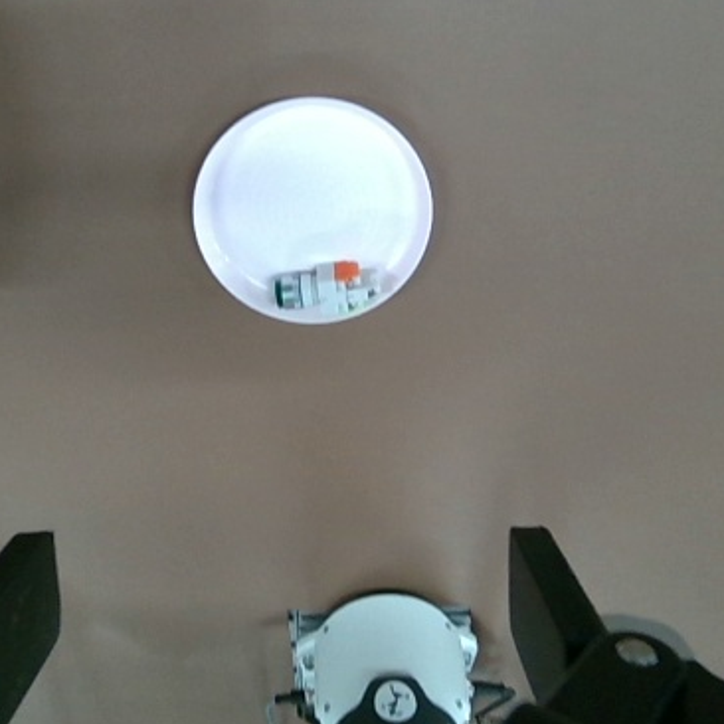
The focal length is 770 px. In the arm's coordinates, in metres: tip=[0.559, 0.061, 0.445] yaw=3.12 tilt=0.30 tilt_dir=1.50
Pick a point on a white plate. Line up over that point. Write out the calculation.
White plate: at (311, 182)
Going straight down, the gripper lands at: (322, 107)
Gap right in the image ≈ -0.010 m
Gap up in the image ≈ -0.059 m
Image right, in the arm's axes = (cos(yaw), sin(yaw)) = (cos(3.12), sin(3.12)) = (-1.000, 0.022)
Image up, in the arm's axes = (-sin(yaw), cos(yaw)) = (-0.022, -1.000)
Move = gap right * image right + gap up * image up = -0.010 * (-1.000, 0.022) + (-0.059) * (-0.022, -1.000) = (0.011, 0.059) m
Goal = tip + move = (0.559, 0.061) + (0.011, 0.059) = (0.570, 0.120) m
Length of the move = sqrt(0.011^2 + 0.059^2) = 0.060 m
Lined up to begin with (within 0.02 m)? 0.060 >= 0.02, so no
